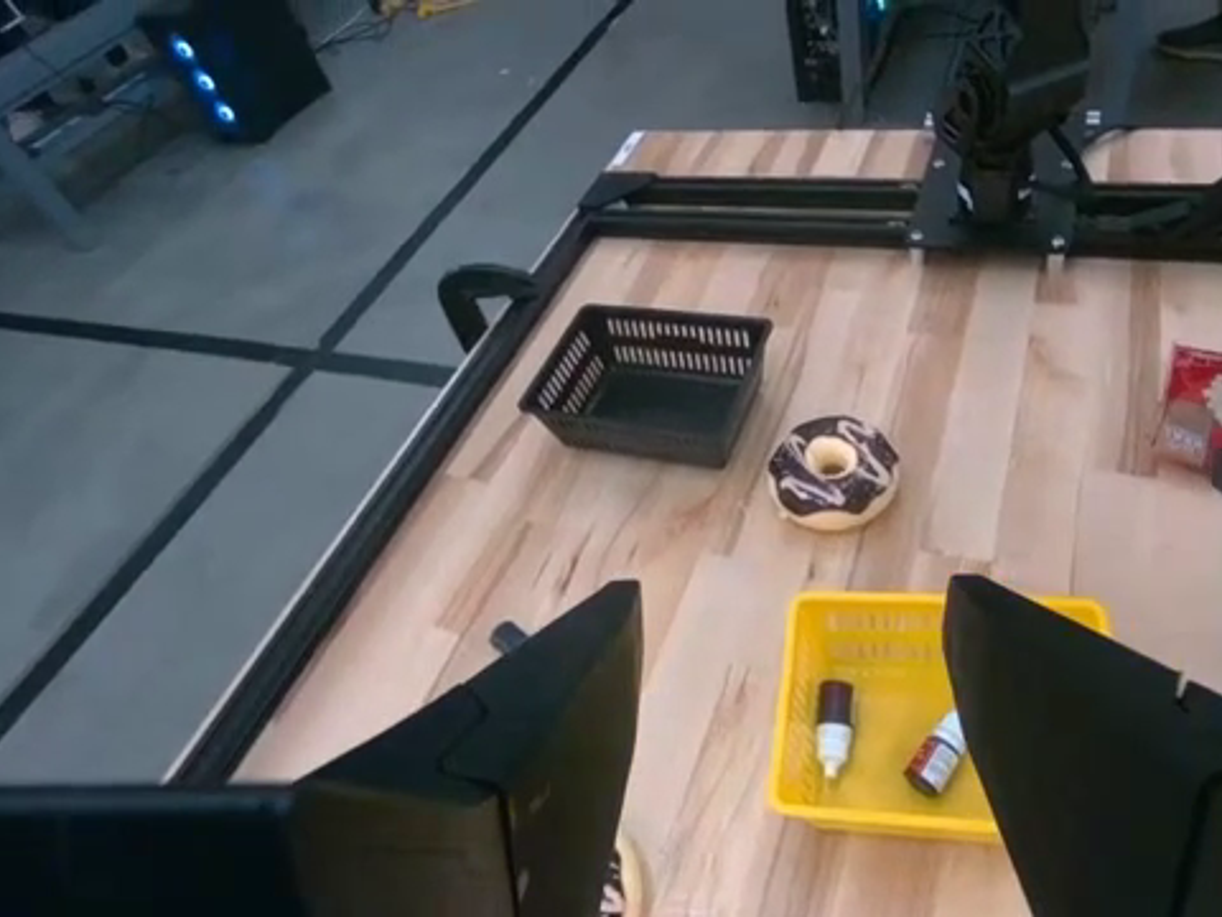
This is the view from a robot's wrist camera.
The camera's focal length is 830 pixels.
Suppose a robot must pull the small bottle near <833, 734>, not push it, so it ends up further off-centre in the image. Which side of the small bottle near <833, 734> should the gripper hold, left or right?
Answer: right
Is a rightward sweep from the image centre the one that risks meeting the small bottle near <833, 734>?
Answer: yes
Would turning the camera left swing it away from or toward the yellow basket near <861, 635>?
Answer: away from
